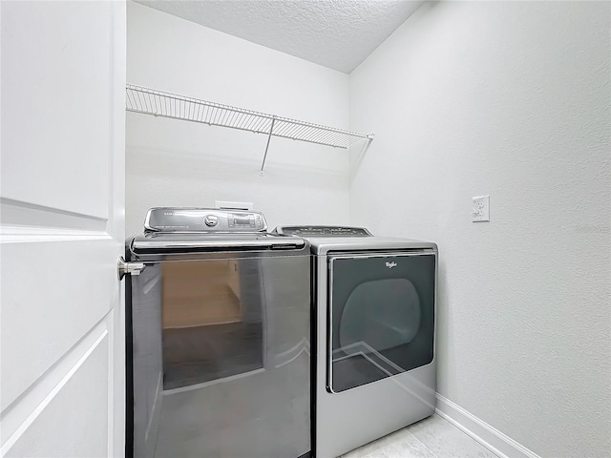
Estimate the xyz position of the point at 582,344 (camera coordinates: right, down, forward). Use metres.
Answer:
(1.05, 0.44, 0.96)

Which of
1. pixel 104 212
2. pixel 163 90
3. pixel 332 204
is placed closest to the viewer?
pixel 104 212

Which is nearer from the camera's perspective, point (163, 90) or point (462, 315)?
point (462, 315)

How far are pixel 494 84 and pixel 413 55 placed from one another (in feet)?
2.17

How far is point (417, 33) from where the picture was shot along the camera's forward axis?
167cm

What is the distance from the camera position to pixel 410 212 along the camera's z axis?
66.9 inches

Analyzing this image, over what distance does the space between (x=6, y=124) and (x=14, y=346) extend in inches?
7.8

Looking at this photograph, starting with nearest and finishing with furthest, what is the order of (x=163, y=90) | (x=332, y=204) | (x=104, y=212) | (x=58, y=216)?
(x=58, y=216) < (x=104, y=212) < (x=163, y=90) < (x=332, y=204)

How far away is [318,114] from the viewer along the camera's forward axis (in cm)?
220

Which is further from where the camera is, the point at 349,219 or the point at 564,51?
the point at 349,219

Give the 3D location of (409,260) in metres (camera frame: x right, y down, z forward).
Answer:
(0.57, 0.17, 1.39)

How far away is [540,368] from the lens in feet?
3.51

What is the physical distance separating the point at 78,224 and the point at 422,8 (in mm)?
2180

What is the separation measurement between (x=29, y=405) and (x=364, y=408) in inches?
54.1

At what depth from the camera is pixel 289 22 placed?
5.70ft

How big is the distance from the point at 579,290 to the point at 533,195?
1.34ft

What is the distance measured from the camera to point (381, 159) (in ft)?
6.37

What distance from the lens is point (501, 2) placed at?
121cm

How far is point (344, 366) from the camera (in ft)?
3.95

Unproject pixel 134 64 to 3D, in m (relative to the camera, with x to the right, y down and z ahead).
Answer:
(-1.10, -1.06, 1.63)

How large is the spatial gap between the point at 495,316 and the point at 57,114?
64.3 inches

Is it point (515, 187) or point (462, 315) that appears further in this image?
point (462, 315)

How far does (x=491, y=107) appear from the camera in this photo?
126 centimetres
